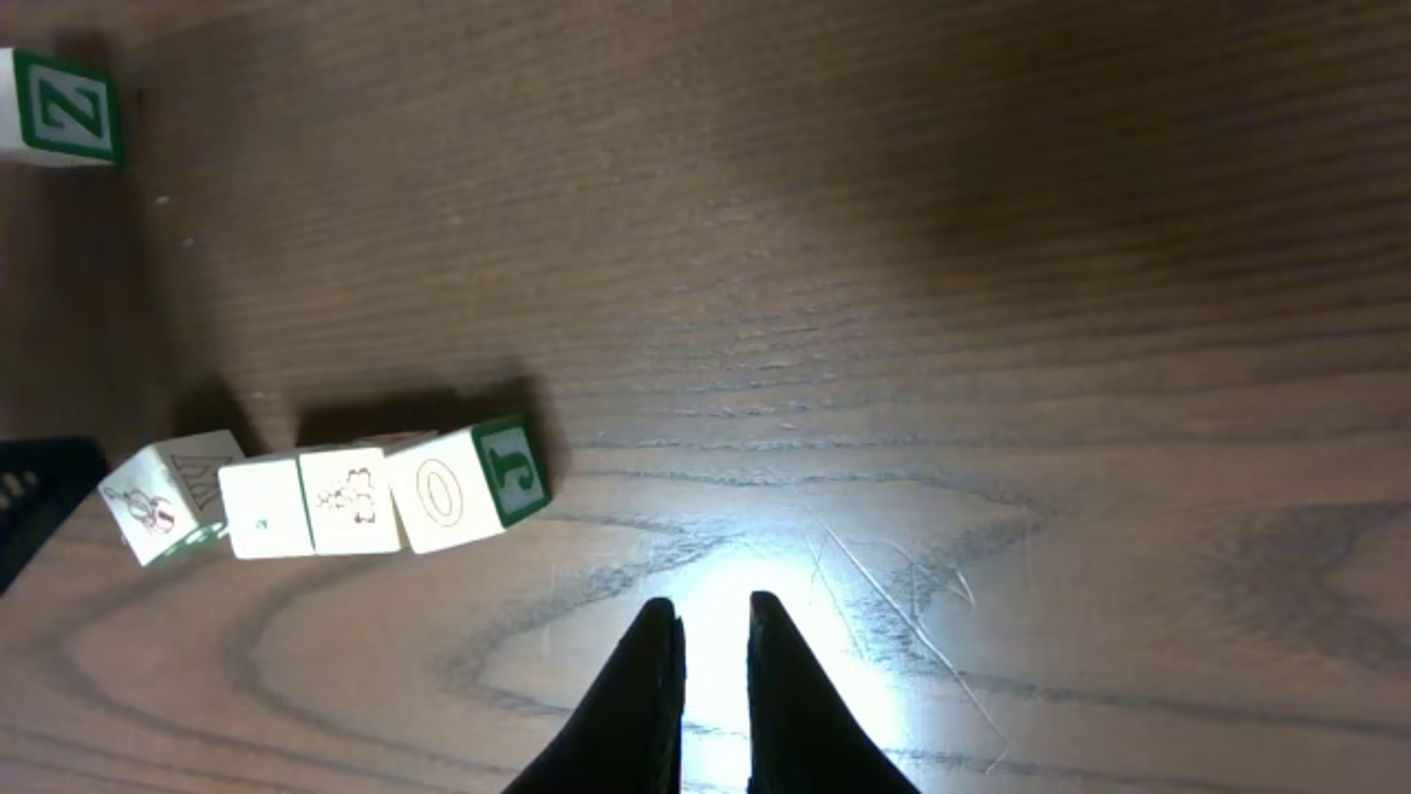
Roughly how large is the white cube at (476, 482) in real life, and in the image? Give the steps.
Actual span: about 4.1 cm
Endpoints: (396, 505), (541, 464)
Span in the image = sqrt((541 - 396)^2 + (505 - 464)^2) = 151 px
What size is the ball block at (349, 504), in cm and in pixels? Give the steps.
Actual span: about 3.1 cm
Endpoints: (340, 448), (358, 553)
Span in the image = sqrt((358 - 340)^2 + (553 - 448)^2) = 107 px
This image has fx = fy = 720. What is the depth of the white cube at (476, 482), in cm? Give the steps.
Depth = focal length * actual span / span in the image = 720 * 4.1 / 151 = 19.5 cm
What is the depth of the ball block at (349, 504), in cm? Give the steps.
Depth = focal length * actual span / span in the image = 720 * 3.1 / 107 = 20.9 cm
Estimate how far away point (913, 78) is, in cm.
18.0
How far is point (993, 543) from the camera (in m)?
0.189
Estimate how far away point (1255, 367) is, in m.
0.168
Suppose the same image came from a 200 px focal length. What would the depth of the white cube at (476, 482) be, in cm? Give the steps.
Depth = focal length * actual span / span in the image = 200 * 4.1 / 151 = 5.4 cm
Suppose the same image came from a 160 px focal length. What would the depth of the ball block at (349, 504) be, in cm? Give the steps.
Depth = focal length * actual span / span in the image = 160 * 3.1 / 107 = 4.6 cm
